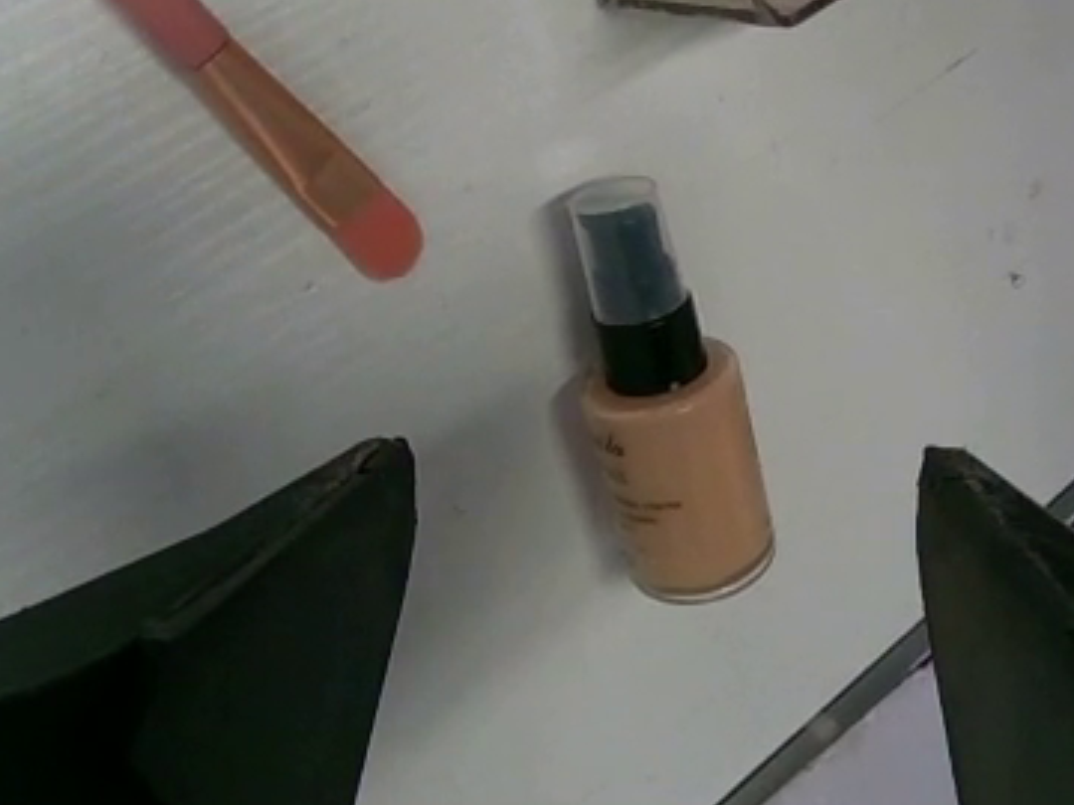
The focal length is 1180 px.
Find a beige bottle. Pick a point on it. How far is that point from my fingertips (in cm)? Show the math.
Where the fingertips would meet: pixel (659, 468), depth ≈ 14.9 cm
Beige bottle: pixel (669, 415), depth ≈ 24.9 cm
Forward = object depth - fingertip depth = 24.9 - 14.9 = 10.0 cm
Right of the fingertips ≈ -0.2 cm
Down from the fingertips ≈ 0.0 cm
Total distance = √(forward² + right² + down²) = √(10.0² + (-0.2)² + 0.0²) = 10.0 cm
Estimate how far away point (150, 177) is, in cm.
20.8
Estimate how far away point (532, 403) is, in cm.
26.6
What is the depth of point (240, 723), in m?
0.096
